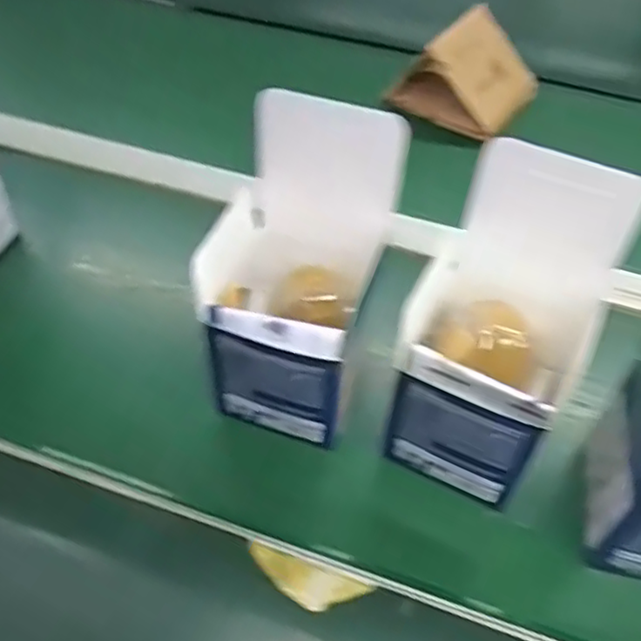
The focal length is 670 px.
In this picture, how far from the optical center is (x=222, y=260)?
36.8cm

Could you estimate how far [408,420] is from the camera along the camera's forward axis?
1.241ft

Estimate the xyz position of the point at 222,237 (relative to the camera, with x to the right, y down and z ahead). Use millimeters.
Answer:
(-54, -45, 366)

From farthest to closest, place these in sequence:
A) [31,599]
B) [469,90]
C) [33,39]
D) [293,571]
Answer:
[33,39] > [469,90] > [31,599] > [293,571]

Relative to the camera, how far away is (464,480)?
0.395 metres

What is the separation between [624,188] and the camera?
314mm

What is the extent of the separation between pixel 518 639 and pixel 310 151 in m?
0.280

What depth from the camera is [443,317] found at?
1.295 ft

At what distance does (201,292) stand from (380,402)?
0.421 feet

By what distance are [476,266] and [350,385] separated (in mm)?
101

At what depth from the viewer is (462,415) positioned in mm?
353

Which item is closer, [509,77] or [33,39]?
[509,77]

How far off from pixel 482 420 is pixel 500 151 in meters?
0.136

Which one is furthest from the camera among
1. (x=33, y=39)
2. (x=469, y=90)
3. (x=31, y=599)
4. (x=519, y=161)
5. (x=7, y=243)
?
(x=33, y=39)

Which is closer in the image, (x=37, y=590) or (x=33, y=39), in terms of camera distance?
(x=37, y=590)

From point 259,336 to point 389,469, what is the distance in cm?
13.0

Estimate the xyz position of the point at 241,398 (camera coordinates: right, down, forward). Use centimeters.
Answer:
(-4.9, 4.8, 41.5)

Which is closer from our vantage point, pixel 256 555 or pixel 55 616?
pixel 256 555

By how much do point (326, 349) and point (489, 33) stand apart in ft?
1.416

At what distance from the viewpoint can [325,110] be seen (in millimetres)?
342

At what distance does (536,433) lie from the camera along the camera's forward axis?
0.340 m

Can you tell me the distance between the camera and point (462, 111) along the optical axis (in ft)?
2.033

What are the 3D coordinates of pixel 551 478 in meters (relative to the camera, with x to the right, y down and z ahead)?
(0.152, 0.104, 0.441)
